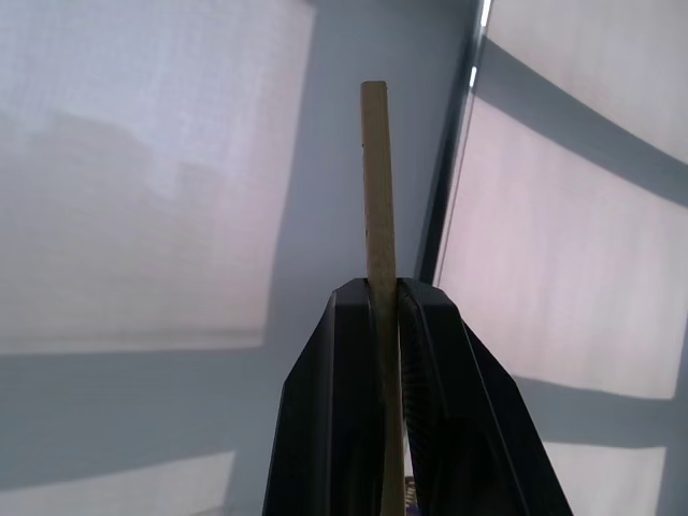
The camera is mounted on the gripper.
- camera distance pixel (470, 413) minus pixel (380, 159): -4.3 centimetres
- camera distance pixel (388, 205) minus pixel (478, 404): 3.8 centimetres
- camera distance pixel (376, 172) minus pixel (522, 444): 4.2 centimetres
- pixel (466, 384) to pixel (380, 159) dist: 5.9 centimetres
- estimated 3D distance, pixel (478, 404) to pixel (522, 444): 0.8 centimetres
